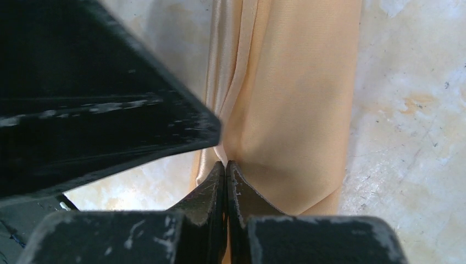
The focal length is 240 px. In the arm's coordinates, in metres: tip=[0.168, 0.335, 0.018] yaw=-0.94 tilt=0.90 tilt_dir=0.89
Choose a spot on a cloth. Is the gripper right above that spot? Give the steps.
Cloth: at (283, 50)
Where the gripper would land: (228, 165)
Gap right in the image ≈ 0.034 m
Gap up in the image ≈ 0.069 m
Image right, in the arm's axes = (cos(yaw), sin(yaw)) = (cos(-0.94), sin(-0.94)) = (0.590, -0.808)
Image up, in the arm's axes = (-sin(yaw), cos(yaw)) = (0.808, 0.590)
Move = gap right × image right + gap up × image up = 0.034 × (0.590, -0.808) + 0.069 × (0.808, 0.590) = (0.076, 0.013) m
Goal = tip + move = (0.168, 0.335) + (0.076, 0.013) = (0.244, 0.348) m
Length of the move = √(0.076² + 0.013²) = 0.077 m
Lined up (within 0.02 m)? 0.077 ≥ 0.02, so no
